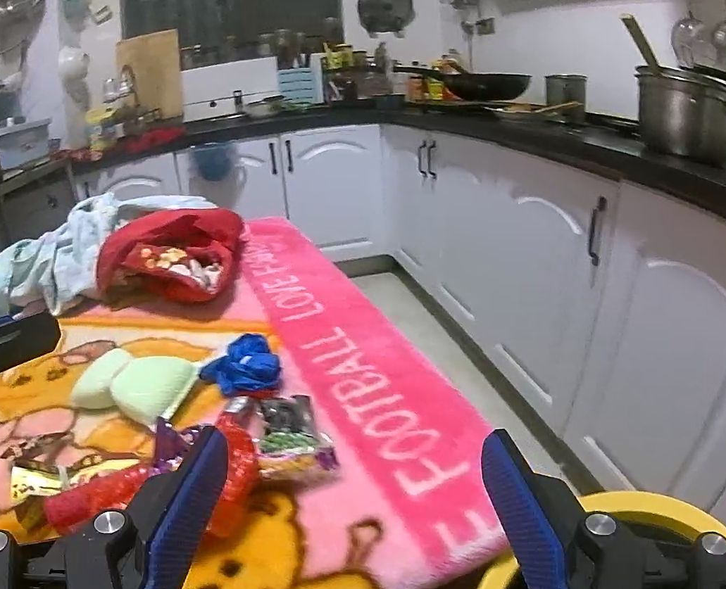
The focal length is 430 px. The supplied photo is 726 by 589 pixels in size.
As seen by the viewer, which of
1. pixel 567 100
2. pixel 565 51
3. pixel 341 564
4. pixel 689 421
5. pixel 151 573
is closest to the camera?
pixel 151 573

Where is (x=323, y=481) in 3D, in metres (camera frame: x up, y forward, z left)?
(-0.137, 0.295, 0.029)

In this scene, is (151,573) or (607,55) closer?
(151,573)

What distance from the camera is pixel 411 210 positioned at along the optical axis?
1590mm

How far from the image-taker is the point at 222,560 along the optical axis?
0.232 meters

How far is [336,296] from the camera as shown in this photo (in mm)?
563

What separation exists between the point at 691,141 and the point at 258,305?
81.4 centimetres

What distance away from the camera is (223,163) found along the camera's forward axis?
1.537 m

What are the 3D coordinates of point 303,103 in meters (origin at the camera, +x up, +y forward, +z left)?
(0.975, 2.030, 0.297)

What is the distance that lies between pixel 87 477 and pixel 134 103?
6.439 feet

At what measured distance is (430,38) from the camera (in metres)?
2.051

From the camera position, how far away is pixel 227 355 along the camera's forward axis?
15.70 inches

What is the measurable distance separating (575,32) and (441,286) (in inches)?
41.97

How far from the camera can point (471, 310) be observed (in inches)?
50.28

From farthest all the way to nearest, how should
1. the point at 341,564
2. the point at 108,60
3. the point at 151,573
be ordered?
the point at 108,60
the point at 341,564
the point at 151,573

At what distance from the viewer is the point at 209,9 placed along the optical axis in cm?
183.7

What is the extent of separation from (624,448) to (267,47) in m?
2.256

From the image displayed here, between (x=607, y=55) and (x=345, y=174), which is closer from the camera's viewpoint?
(x=607, y=55)

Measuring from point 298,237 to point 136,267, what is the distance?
0.327 m

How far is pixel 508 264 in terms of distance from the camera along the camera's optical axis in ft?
3.360

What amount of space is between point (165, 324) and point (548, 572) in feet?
1.758

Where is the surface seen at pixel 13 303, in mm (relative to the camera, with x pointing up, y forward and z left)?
(-2, 537, 572)

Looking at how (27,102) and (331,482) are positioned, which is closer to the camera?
(331,482)
